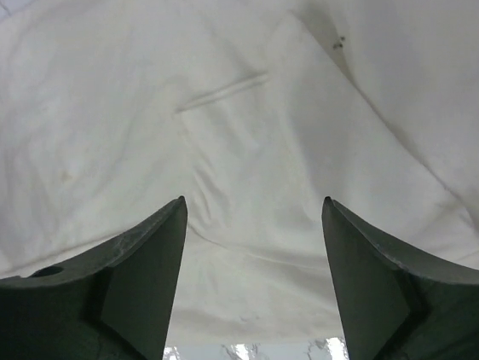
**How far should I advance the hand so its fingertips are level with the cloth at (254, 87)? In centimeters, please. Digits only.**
11.5

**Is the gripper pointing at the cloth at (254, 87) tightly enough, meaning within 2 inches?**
Yes

